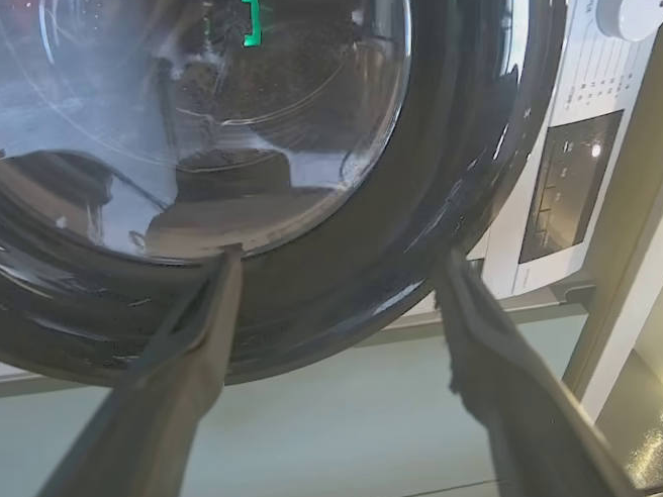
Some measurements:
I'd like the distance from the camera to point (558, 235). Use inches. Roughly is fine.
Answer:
20
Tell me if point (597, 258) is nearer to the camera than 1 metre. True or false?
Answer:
True.
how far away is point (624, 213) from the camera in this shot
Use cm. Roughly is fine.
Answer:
50
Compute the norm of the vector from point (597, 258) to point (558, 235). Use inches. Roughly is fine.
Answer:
3
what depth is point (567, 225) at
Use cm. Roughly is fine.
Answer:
49
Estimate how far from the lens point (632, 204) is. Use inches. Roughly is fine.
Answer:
19
